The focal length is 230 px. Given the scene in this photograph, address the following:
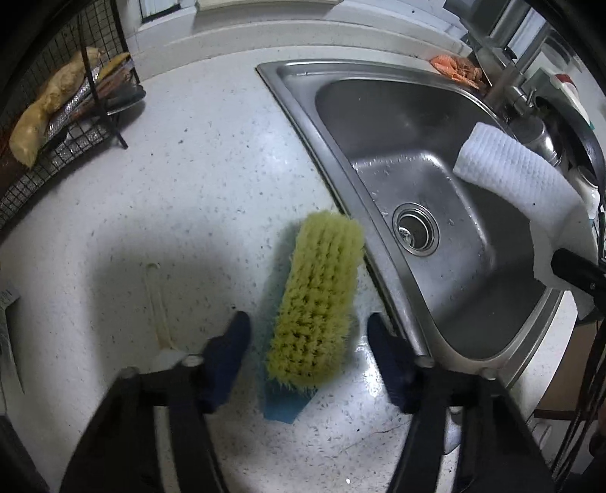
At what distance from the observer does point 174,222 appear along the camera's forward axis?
14.6 cm

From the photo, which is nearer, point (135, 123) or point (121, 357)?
point (121, 357)

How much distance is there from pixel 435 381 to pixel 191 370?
0.085m

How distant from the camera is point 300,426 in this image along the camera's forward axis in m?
0.116

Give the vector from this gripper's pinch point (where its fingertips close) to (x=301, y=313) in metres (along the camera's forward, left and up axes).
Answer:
(-0.019, 0.001, 0.006)

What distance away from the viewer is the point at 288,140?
177 mm

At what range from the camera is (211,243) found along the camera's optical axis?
0.146 metres

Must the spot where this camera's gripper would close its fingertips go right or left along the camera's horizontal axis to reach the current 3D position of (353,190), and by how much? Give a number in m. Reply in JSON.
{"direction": "right", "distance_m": 0.035}

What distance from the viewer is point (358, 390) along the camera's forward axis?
0.422 ft

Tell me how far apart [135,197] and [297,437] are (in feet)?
0.695

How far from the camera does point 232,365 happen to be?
0.088m

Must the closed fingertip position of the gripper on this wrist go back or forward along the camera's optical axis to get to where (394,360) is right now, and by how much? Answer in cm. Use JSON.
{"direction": "back", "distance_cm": 5.3}

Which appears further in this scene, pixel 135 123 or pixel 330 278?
pixel 135 123

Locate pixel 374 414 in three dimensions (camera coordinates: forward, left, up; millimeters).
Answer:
(126, -47, -108)

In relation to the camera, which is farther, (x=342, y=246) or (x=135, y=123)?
(x=135, y=123)

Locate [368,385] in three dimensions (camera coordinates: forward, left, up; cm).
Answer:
(13.1, -4.2, -8.4)

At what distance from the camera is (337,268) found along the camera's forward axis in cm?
11.6

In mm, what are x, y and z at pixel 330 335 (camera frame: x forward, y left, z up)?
(109, -13, -39)

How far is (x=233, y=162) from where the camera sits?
0.543ft

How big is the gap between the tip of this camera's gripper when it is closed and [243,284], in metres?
0.042

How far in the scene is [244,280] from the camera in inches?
5.61

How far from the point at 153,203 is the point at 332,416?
194mm

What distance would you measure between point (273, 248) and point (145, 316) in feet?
0.330

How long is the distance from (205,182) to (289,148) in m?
0.072

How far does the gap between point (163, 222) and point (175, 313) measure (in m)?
0.065
